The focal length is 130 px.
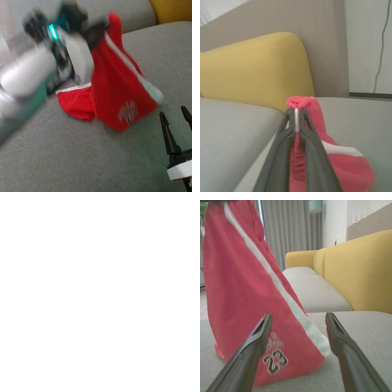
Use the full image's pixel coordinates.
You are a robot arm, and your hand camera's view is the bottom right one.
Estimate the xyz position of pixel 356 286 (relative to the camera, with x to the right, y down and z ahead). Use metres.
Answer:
(0.318, -0.049, 0.694)

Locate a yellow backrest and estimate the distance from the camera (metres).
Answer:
(379, 272), 0.571 metres

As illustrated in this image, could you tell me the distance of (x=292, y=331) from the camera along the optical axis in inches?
8.04

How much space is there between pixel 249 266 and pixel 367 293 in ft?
1.938

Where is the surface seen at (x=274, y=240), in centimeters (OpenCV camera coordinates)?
(-58.9, -149.8, 367.6)

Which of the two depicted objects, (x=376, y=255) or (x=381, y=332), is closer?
(x=381, y=332)

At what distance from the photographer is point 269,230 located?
3.602 meters

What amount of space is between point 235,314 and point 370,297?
61.1 centimetres

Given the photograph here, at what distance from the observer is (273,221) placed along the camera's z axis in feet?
11.631

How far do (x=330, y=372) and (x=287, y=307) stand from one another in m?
0.152

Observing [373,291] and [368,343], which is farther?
[373,291]

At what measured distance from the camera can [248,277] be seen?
0.187 meters

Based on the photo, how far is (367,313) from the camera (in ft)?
1.640

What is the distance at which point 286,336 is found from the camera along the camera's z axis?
20.6 cm

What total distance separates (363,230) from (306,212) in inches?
103.86

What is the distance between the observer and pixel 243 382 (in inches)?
2.44

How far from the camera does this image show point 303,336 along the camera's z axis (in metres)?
0.208

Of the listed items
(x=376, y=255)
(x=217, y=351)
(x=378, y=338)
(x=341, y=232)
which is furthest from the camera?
(x=341, y=232)
